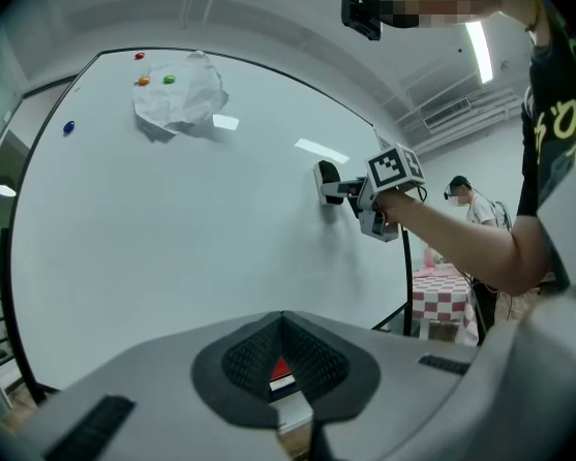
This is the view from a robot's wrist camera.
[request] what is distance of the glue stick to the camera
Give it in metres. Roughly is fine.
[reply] I can't find the glue stick in this picture.
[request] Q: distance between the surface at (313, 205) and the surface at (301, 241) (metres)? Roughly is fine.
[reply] About 0.10 m
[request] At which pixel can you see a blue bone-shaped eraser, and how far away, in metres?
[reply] The camera can't see the blue bone-shaped eraser from here.
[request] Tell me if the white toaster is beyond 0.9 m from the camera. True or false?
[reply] I don't see the white toaster anywhere in the frame.
